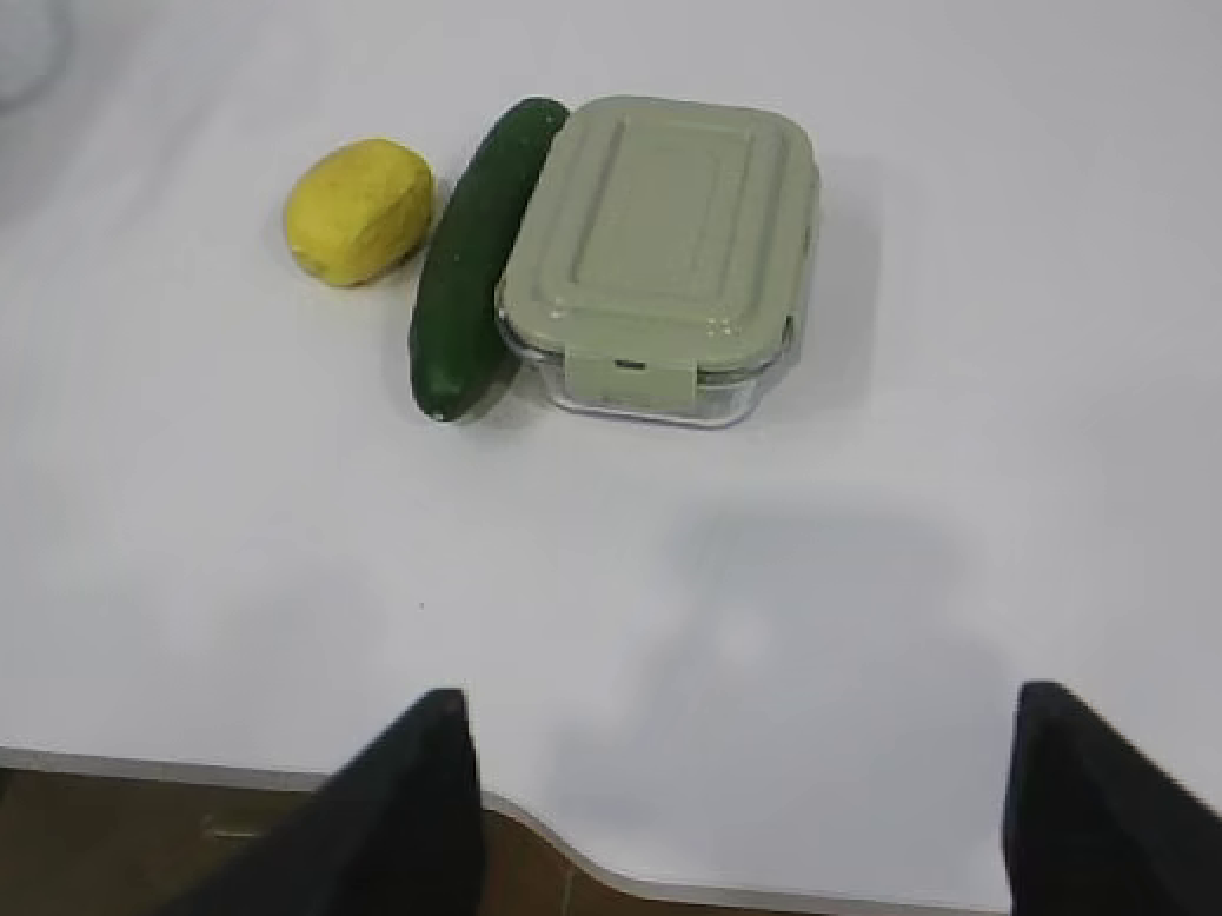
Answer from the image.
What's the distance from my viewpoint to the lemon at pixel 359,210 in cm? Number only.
45.3
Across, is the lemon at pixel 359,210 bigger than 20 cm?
no
